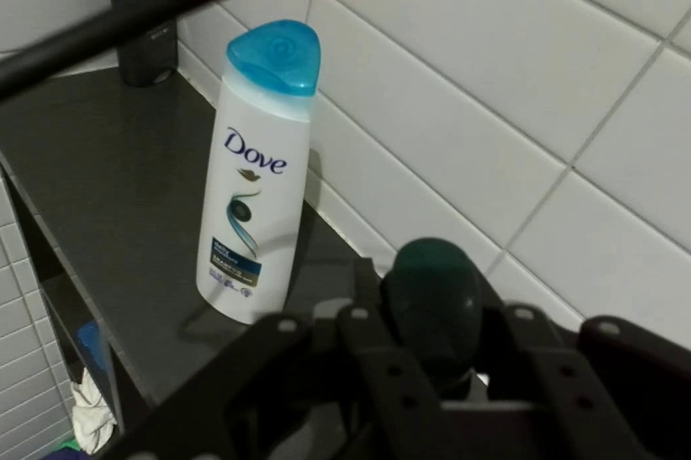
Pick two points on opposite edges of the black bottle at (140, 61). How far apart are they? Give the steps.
Real size ≈ 7.1 cm
Edges: (119, 72), (177, 45)
Size in pixels = √((177 − 119)² + (72 − 45)²) = 64 px
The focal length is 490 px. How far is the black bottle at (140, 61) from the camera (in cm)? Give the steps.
Distance from the camera = focal length × real size ÷ size in pixels = 490 × 7.1 ÷ 64 = 54.4 cm
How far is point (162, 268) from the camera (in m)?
0.396
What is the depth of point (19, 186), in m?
0.430
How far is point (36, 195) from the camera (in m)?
0.415
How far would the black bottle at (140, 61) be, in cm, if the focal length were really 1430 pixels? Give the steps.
Distance from the camera = focal length × real size ÷ size in pixels = 1430 × 7.1 ÷ 64 = 158.6 cm
